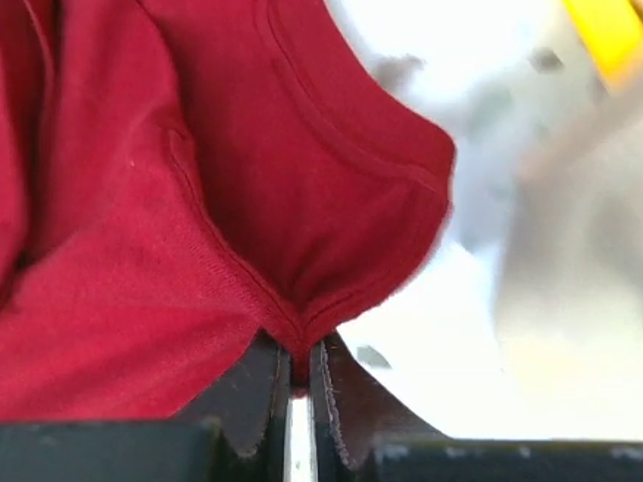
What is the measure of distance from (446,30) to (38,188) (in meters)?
0.198

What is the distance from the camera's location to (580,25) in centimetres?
14.1

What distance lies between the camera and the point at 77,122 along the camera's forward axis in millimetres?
252

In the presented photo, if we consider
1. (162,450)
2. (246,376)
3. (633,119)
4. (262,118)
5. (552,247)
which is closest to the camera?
(162,450)

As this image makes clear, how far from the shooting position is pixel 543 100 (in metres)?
0.203

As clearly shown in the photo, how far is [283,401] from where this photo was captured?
0.293 feet

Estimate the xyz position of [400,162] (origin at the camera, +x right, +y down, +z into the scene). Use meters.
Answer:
(0.030, -0.030, 0.224)

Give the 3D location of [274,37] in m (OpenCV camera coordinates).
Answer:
(-0.019, -0.080, 0.230)

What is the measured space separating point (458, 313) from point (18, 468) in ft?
0.706

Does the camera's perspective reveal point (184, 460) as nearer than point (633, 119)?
Yes

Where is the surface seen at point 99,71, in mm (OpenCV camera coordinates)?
(-94, -72, 243)

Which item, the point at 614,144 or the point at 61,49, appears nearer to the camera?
the point at 614,144

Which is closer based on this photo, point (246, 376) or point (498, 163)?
point (246, 376)

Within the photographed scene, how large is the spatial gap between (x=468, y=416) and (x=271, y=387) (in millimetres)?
177

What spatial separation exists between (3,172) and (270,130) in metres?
0.143

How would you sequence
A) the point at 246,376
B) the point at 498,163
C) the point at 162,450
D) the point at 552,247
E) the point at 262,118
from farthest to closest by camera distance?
the point at 262,118, the point at 498,163, the point at 552,247, the point at 246,376, the point at 162,450

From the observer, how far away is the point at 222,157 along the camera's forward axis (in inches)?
9.10

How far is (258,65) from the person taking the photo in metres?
0.234

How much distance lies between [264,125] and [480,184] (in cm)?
8.7

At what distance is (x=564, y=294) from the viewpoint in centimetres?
16.2

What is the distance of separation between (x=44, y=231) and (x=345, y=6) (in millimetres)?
176

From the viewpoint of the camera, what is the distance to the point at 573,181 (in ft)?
0.435

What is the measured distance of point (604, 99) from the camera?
138 millimetres
